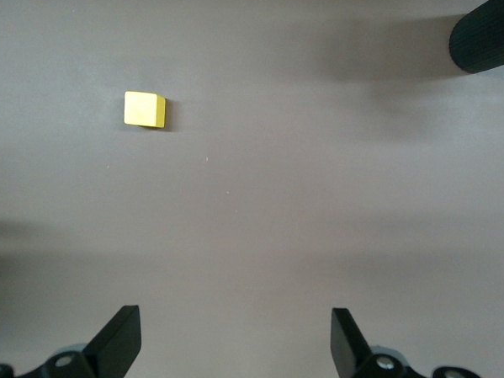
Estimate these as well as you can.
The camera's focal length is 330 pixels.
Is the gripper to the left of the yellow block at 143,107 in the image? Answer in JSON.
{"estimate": false}

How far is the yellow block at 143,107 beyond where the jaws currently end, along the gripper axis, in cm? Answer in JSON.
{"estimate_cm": 35.5}

